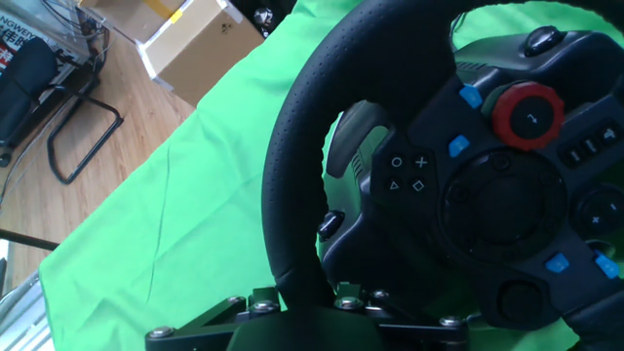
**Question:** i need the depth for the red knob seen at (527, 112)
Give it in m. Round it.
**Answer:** Close to 0.23m.

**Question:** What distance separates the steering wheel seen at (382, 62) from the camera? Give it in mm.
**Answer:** It's 221mm away.

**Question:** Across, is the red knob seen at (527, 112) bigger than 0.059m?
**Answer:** no

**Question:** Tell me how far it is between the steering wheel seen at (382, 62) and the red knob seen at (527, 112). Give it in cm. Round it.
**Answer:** Approximately 8cm.

